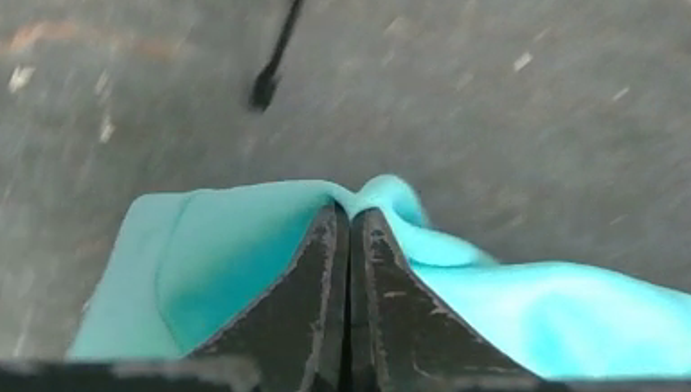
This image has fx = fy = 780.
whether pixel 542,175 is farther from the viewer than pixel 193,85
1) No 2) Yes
2
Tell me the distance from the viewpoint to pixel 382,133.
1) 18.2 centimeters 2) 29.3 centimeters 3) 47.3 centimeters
3
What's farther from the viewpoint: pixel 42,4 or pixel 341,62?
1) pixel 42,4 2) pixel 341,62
2
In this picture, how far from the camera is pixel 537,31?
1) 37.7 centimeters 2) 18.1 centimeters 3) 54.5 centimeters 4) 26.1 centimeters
3
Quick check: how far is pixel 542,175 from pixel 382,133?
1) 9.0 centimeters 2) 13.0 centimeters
2
